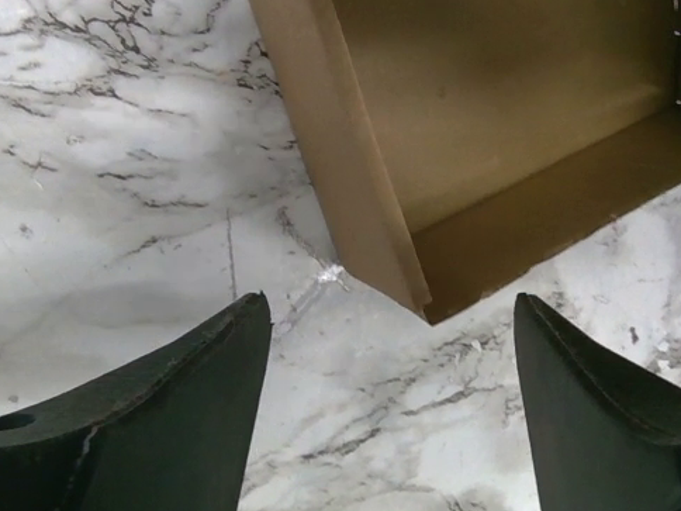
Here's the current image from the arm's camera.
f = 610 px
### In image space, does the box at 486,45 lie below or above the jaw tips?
above

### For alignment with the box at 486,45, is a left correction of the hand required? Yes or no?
no

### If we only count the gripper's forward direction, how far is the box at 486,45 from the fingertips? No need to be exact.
~0.11 m

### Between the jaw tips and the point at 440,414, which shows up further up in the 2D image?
the jaw tips

